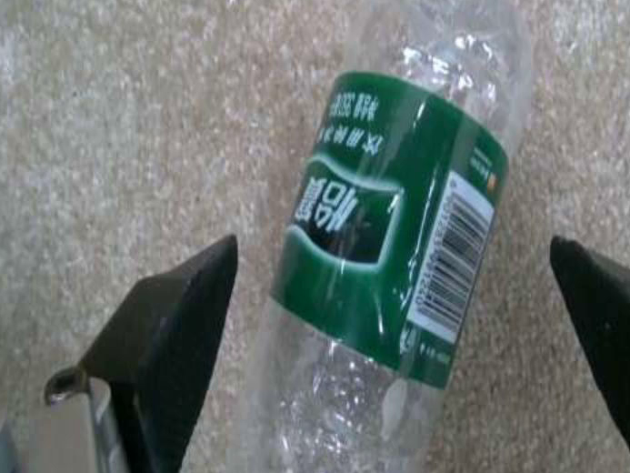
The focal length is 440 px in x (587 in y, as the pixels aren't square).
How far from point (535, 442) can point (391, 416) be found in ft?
0.256

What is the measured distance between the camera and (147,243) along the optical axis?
0.172 m

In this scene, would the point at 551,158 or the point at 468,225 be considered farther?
the point at 551,158

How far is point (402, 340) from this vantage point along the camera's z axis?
11.4 cm

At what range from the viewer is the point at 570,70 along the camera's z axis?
173mm

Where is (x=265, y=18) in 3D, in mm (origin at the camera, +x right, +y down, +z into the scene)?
(-20, -66, 182)

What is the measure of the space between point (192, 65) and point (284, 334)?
3.86 inches

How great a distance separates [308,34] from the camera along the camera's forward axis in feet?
0.596

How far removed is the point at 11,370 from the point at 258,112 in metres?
0.116

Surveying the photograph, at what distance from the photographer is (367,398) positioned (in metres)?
0.116

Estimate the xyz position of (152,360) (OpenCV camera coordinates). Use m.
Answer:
(-0.030, 0.018, 0.086)

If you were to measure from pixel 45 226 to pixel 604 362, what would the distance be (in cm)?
19.1

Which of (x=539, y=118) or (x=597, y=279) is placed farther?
(x=539, y=118)

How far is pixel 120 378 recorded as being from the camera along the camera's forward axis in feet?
0.266

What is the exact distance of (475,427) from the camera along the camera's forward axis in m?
0.161

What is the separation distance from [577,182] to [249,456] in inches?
5.75

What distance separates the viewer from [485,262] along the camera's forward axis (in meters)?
0.169

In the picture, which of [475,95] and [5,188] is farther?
[5,188]

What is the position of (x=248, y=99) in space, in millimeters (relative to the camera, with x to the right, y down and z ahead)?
(-26, -40, 177)

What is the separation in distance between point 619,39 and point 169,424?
0.198 meters

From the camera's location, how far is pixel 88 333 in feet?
0.554
